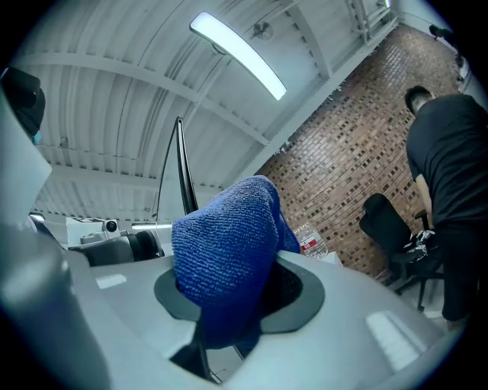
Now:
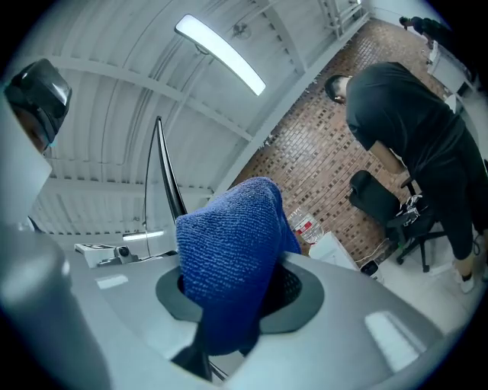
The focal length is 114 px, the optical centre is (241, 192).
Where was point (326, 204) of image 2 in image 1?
[336, 223]
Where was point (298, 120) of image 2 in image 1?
[318, 129]
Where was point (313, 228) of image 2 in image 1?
[318, 247]
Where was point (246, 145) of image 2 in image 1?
[261, 149]
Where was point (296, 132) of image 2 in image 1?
[315, 141]
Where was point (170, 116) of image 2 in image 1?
[185, 116]
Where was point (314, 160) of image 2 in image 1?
[330, 174]
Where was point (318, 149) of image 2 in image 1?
[335, 163]
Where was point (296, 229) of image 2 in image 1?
[301, 245]
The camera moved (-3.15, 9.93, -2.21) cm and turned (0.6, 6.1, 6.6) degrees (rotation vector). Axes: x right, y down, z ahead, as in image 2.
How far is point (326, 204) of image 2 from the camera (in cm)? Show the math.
In image 1: (336, 223)
Lens distortion: too large to triangulate
Depth by eye ≈ 120.3 cm
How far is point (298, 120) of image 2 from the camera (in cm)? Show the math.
In image 1: (318, 129)
Lens distortion: too large to triangulate
Depth by eye ≈ 143.3 cm
